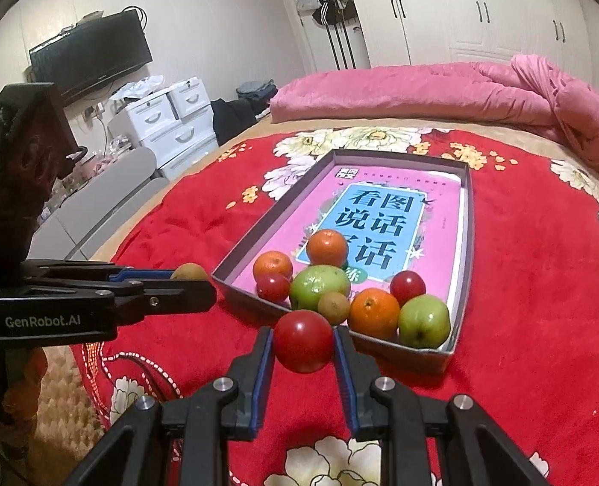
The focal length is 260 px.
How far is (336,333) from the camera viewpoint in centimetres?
11.0

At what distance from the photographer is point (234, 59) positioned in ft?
6.599

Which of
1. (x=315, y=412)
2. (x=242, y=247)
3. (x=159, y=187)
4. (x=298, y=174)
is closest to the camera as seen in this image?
(x=315, y=412)

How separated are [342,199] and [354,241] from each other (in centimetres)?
9.1

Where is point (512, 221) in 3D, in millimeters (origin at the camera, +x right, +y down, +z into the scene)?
(261, -34, 244)

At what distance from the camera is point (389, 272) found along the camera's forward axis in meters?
0.242

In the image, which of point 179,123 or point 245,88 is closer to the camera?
point 179,123

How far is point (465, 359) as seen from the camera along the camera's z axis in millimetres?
154

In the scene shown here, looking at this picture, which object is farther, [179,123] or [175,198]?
[179,123]

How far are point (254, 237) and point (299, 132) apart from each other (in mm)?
425

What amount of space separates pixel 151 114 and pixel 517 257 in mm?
1608

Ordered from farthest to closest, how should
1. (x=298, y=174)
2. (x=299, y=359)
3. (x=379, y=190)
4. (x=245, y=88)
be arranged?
(x=245, y=88) → (x=298, y=174) → (x=379, y=190) → (x=299, y=359)

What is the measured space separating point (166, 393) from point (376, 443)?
0.187 metres

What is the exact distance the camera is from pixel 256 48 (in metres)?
2.197

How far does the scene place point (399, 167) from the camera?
0.386 metres

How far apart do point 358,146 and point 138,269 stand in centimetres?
43.9

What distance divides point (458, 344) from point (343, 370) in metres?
0.140

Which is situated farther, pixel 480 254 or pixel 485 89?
pixel 485 89

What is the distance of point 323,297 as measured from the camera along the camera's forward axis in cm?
18.6

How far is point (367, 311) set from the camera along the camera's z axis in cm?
17.4

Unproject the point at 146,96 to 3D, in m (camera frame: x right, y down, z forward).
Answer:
(-0.853, -0.847, 1.120)

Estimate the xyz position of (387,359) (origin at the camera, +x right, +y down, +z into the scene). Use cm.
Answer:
(6.6, 8.6, 17.4)

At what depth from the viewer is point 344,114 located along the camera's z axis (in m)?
0.718
